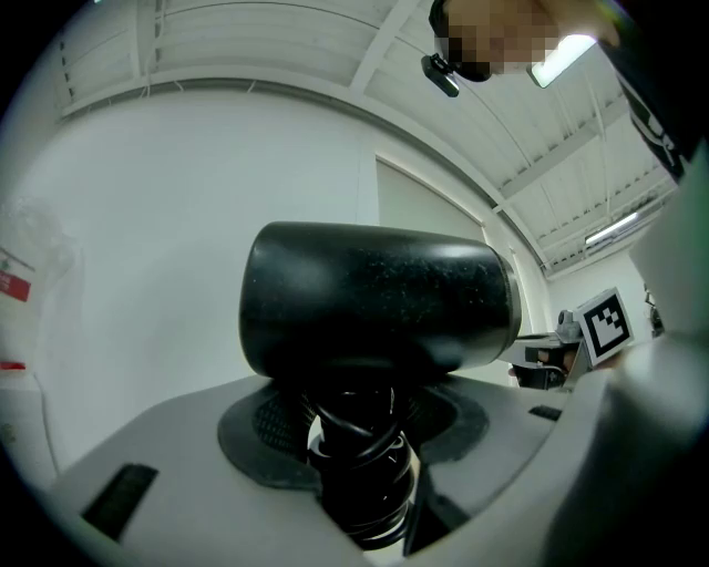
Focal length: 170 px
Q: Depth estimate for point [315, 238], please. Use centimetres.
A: 8 centimetres.
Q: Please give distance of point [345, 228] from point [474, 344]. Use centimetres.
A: 9 centimetres.
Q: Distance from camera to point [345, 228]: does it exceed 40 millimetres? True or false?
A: True.
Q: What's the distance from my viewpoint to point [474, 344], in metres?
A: 0.07 metres.
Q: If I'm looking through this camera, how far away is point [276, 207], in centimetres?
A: 46 centimetres.
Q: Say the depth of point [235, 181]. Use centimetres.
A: 43 centimetres.
